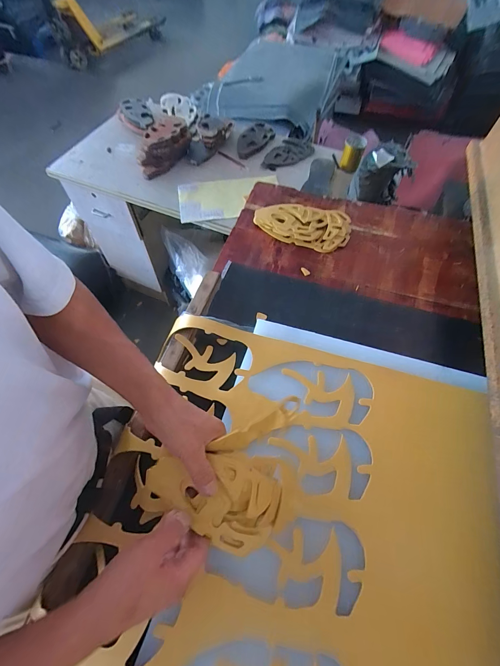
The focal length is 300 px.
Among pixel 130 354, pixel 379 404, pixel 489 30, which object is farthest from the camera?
pixel 489 30

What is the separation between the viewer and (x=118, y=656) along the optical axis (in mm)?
352

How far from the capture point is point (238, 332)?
0.57 metres

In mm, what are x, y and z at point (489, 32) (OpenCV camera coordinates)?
(1320, -1659, 1648)

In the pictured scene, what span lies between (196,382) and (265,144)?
1046 millimetres

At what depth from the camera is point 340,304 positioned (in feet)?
2.04

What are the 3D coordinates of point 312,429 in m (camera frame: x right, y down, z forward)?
(0.101, 0.157, 0.488)

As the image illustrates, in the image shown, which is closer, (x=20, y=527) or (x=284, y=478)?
(x=20, y=527)

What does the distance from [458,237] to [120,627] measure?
3.045 feet

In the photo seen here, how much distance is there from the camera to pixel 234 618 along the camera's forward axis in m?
0.37

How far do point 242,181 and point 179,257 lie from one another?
0.44 meters

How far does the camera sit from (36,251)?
30.8 centimetres

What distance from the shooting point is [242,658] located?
13.76 inches

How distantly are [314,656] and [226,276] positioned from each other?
62.5cm

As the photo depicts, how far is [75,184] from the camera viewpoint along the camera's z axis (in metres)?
1.09

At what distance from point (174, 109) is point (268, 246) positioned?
0.98 m

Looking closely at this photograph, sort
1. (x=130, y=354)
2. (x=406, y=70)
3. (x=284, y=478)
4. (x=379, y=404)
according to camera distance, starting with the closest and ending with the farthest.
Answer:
1. (x=130, y=354)
2. (x=284, y=478)
3. (x=379, y=404)
4. (x=406, y=70)

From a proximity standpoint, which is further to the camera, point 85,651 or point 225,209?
point 225,209

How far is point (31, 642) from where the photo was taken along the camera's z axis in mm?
262

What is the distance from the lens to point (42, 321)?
35.5 centimetres

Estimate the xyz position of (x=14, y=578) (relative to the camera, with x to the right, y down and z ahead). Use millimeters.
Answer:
(-212, 221, 269)

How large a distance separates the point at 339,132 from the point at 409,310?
1.91m

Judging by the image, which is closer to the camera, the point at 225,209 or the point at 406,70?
the point at 225,209
